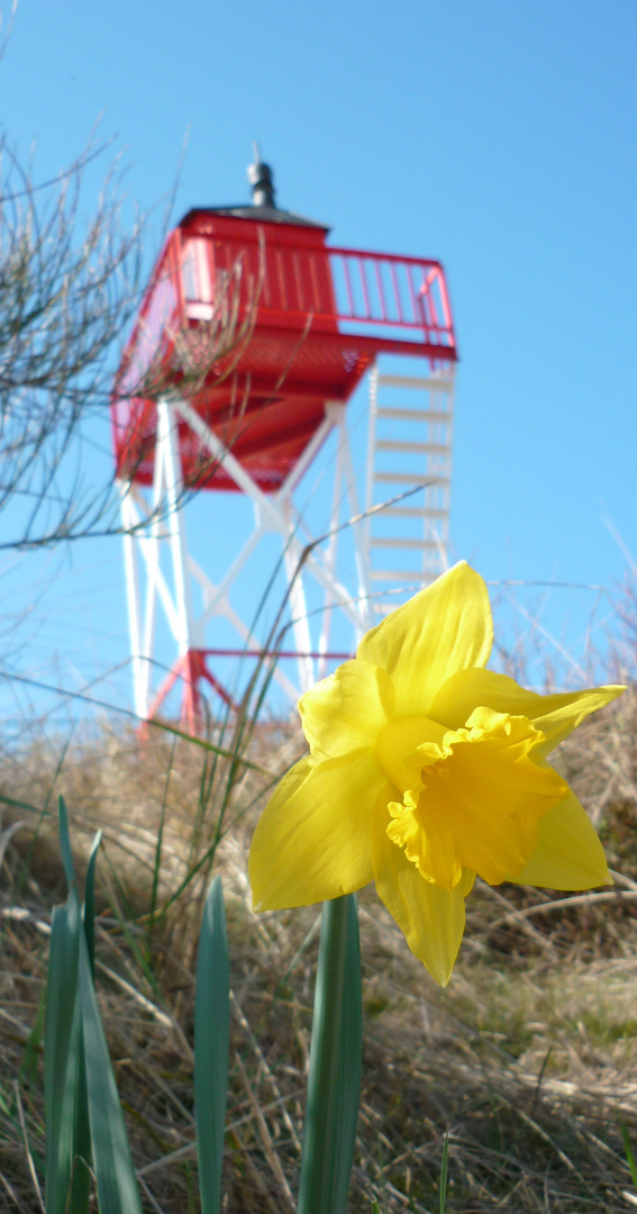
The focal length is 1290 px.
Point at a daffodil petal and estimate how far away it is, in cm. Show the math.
Pixel: (517, 703)
Endpoints: (435, 696), (615, 698)
Span in the image = sqrt((615 - 435)^2 + (698 - 696)^2) = 180 px
Physical span ≈ 4.0 cm
Depth = focal length * physical span / span in the image = 1290 * 4.0 / 180 = 28.7 cm
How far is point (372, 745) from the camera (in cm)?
28.4
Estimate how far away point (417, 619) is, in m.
0.28
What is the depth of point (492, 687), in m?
0.28
